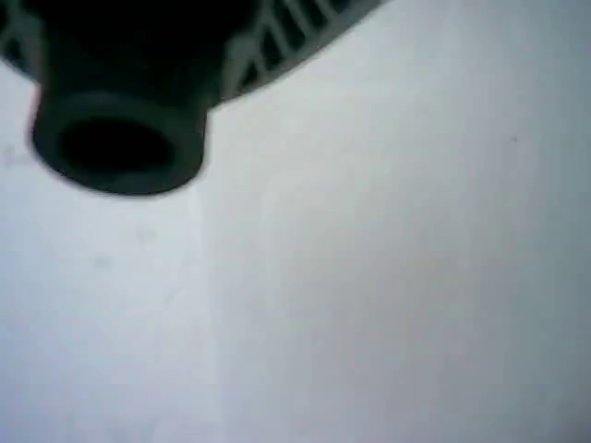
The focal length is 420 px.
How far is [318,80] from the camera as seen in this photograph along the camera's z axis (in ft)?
0.83

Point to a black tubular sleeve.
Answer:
(119, 137)

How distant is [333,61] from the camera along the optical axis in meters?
0.25

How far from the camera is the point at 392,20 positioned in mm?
243
